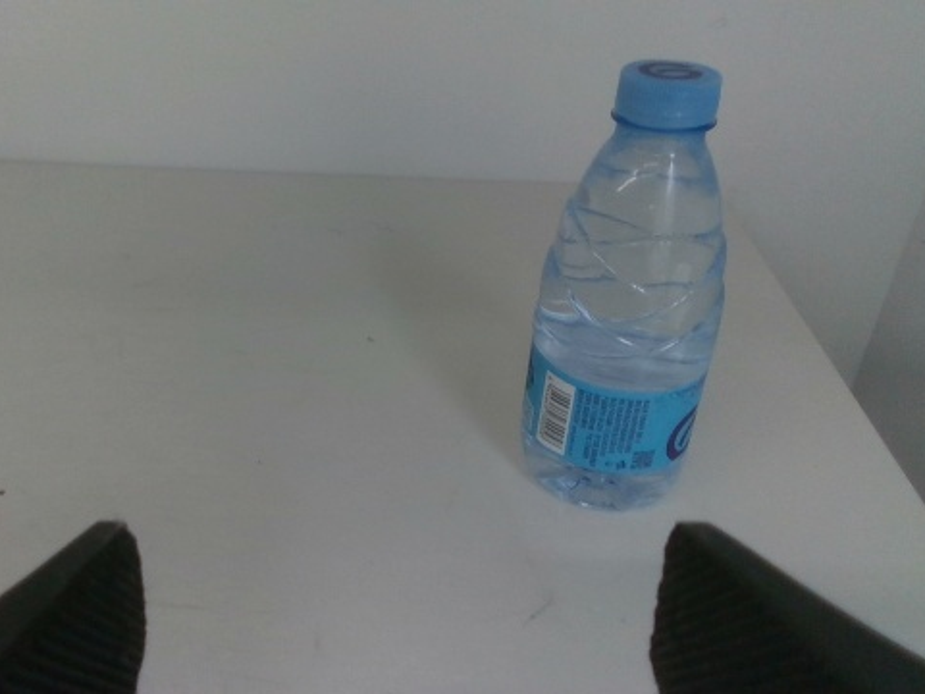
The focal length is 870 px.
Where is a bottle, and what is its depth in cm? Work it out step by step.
Pixel: (631, 290)
Endpoints: (594, 505), (671, 63)
Size in pixels = sqrt((671 - 594)^2 + (505 - 63)^2) = 449 px
True size: about 16.2 cm
Depth = focal length * true size / size in pixels = 870 * 16.2 / 449 = 31.4 cm
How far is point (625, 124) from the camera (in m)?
0.278
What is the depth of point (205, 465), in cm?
36.5
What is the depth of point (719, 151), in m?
0.605
